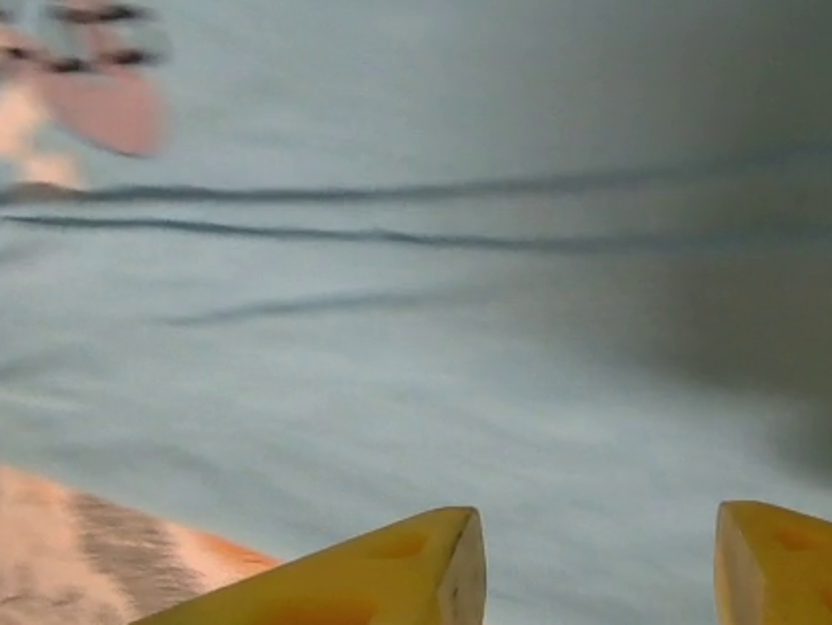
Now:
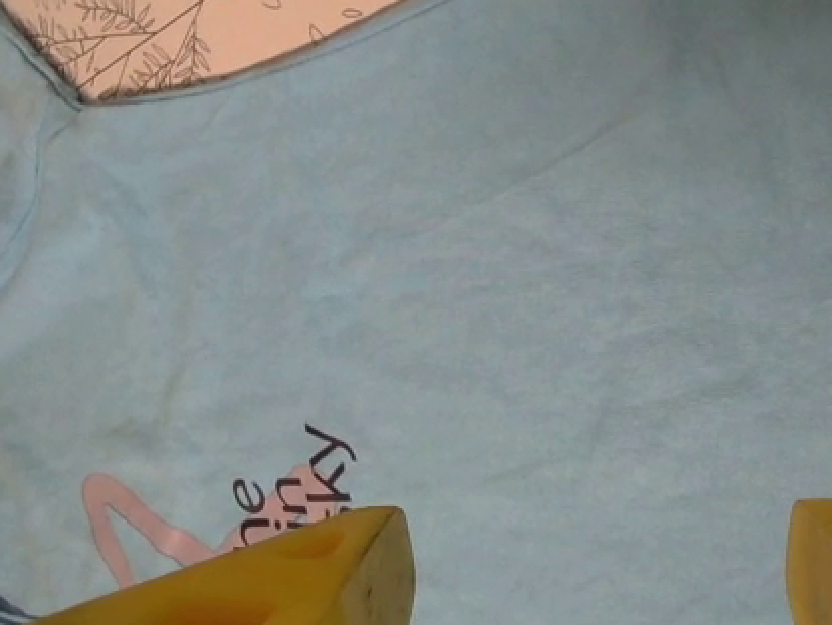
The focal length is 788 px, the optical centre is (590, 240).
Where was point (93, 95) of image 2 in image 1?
out of view
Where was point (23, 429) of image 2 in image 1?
out of view
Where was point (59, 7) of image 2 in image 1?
out of view
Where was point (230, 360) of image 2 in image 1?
out of view
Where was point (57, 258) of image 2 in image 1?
out of view
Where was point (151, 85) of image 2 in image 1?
out of view
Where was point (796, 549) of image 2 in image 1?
on the gripper
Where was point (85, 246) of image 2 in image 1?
out of view
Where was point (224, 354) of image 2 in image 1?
out of view
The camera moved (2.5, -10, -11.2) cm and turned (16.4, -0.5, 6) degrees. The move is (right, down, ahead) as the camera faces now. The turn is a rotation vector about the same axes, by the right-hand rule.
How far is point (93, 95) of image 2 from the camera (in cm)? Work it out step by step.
In image 1: out of view, so can't triangulate
Estimated depth ~ 27.1 cm
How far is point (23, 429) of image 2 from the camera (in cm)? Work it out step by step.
In image 1: out of view, so can't triangulate
Estimated depth ~ 31.9 cm
